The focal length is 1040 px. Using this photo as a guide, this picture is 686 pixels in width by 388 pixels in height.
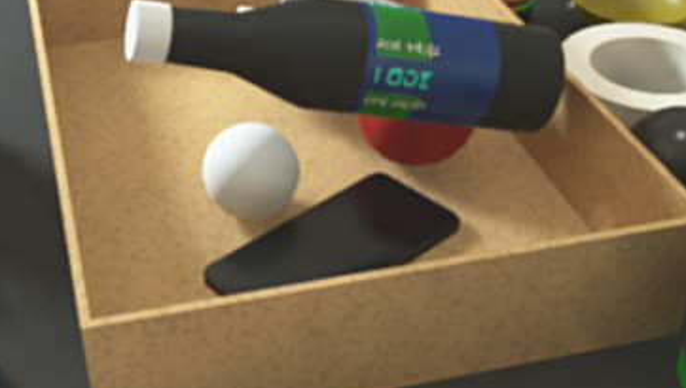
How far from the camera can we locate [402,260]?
581 millimetres

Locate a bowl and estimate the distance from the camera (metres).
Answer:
[635, 0], 0.854 metres

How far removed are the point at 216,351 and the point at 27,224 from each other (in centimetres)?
20.3

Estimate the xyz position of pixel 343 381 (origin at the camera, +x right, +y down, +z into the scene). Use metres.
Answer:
(0.000, 0.090, 0.502)

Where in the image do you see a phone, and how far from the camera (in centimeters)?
(338, 239), 59.1 centimeters

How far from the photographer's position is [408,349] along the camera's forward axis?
502mm

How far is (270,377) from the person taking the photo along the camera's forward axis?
1.592 ft

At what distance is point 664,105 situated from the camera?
649 mm

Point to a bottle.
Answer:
(366,59)

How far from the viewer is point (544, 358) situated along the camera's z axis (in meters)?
0.536

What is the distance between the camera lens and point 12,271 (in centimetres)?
57.5

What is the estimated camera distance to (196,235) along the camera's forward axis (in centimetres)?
60.3

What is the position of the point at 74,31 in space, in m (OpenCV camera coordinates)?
(-0.203, -0.123, 0.780)

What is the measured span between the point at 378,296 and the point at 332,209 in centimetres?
14.6

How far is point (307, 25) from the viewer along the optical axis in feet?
1.726
